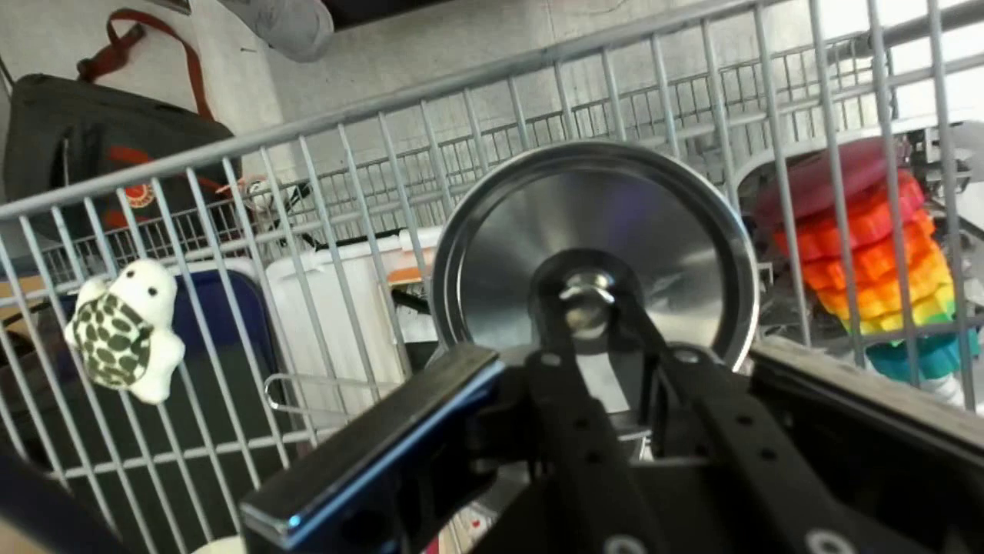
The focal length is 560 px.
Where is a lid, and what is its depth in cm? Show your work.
Location: (582, 197)
Edges: (442, 236), (755, 263)
Span in the image = √((755 − 442)² + (263 − 236)²) = 314 px
Physical span ≈ 9.9 cm
Distance from the camera = focal length × physical span ÷ span in the image = 560 × 9.9 ÷ 314 = 17.7 cm
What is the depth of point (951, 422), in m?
0.10
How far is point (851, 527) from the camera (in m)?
0.07
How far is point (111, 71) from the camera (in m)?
1.04
